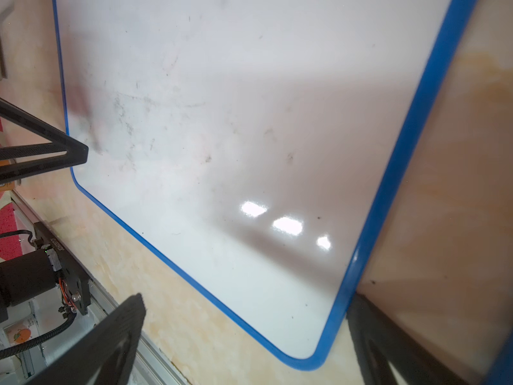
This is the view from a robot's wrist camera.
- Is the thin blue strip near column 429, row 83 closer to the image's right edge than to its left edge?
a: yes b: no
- a
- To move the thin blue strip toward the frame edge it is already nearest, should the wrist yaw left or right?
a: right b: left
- b
